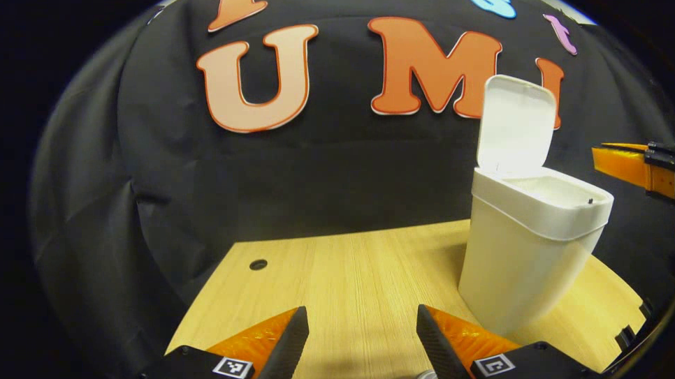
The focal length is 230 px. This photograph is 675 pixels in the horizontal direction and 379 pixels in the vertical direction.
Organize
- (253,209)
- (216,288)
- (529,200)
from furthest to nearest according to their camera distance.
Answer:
(253,209), (216,288), (529,200)

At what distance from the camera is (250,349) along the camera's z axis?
0.075m

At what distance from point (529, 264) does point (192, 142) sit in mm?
727

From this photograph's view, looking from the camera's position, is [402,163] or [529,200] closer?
[529,200]

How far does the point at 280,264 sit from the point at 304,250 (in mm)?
76

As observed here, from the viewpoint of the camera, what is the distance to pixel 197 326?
28.3 cm

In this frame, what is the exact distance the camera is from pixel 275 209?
1.853 feet

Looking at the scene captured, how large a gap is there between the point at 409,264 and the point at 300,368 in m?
0.322

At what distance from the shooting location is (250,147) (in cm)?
49.8

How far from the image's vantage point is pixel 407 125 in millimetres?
485

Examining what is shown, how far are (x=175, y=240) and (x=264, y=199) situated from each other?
0.311 m

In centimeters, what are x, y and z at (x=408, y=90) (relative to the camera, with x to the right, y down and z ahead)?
(15.0, -25.8, 44.0)

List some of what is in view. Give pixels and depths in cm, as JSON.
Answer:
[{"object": "white desktop bin", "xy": [515, 273], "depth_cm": 20.0}, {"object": "table", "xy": [347, 280], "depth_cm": 40.7}]

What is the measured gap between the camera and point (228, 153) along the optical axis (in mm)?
501

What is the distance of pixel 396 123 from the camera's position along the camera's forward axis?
0.481m

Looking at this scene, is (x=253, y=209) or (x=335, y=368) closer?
(x=335, y=368)

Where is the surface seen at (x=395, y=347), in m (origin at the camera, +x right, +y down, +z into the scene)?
(0.078, 0.255, 0.236)

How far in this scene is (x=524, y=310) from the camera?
7.07 inches
